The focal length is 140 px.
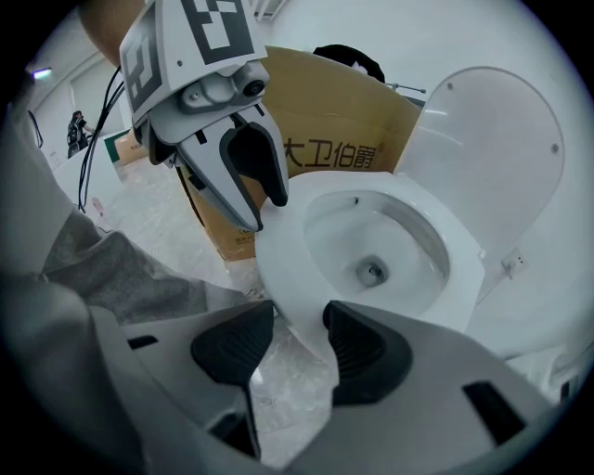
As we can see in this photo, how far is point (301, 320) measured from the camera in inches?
4.11

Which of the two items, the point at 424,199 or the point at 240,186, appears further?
the point at 424,199

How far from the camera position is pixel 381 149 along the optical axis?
1.328ft

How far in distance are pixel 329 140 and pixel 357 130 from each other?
95mm

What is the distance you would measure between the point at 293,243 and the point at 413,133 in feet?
1.47

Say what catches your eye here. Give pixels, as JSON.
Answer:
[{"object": "brown cardboard box", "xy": [325, 102]}]

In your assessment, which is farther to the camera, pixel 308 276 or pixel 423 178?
pixel 423 178

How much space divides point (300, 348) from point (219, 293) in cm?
31.9

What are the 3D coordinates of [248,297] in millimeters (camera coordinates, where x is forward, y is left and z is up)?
(404, 168, -203)

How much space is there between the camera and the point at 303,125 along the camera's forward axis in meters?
0.28

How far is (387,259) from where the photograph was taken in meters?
0.38

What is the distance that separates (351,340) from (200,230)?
0.82m

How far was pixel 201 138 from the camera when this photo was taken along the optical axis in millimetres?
70

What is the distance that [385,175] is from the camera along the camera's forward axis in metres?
0.32

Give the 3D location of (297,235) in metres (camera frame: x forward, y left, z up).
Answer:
(0.144, 0.004, -0.002)

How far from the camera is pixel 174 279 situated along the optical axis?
183 millimetres

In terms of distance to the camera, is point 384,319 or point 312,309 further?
point 312,309

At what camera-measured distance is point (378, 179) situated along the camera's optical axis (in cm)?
30.6
